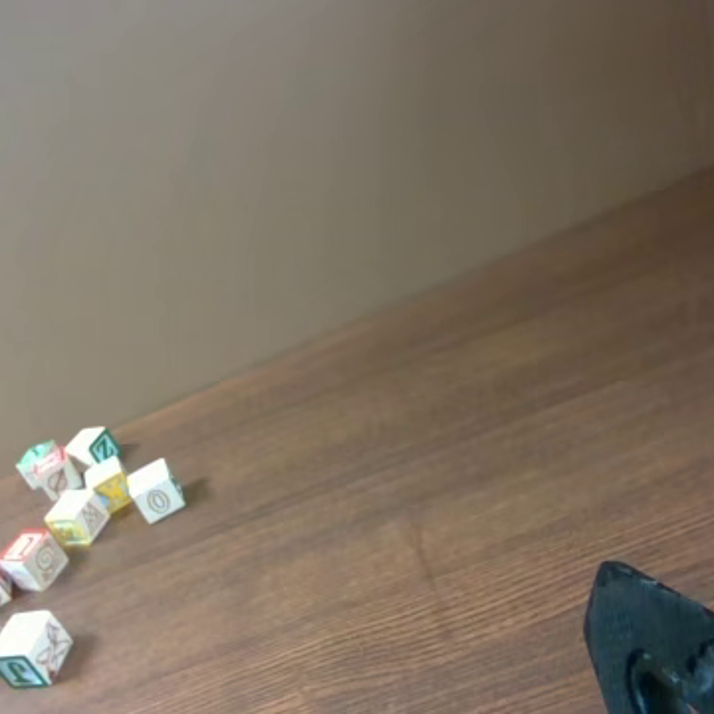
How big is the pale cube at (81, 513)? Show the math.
Actual span ≈ 4.2 cm
Edge pixels: (57, 538), (98, 497)
Span in pixels = √((98 - 57)² + (538 - 497)²) = 58 px
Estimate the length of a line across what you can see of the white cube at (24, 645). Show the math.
Actual span ≈ 3.9 cm
Edge pixels: (2, 630), (58, 668)
Span in pixels = √((58 - 2)² + (668 - 630)²) = 68 px
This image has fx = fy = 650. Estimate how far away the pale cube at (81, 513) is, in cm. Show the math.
Depth = focal length · actual span / span in pixels = 650 · 4.2 / 58 = 47.1 cm
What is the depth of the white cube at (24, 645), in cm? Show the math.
Depth = focal length · actual span / span in pixels = 650 · 3.9 / 68 = 37.3 cm
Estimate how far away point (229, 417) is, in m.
0.566
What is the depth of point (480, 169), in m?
0.592
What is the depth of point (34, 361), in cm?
62.0
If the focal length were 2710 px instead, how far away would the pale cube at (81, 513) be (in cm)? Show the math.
Depth = focal length · actual span / span in pixels = 2710 · 4.2 / 58 = 196.2 cm
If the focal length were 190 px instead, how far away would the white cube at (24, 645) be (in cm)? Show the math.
Depth = focal length · actual span / span in pixels = 190 · 3.9 / 68 = 10.9 cm
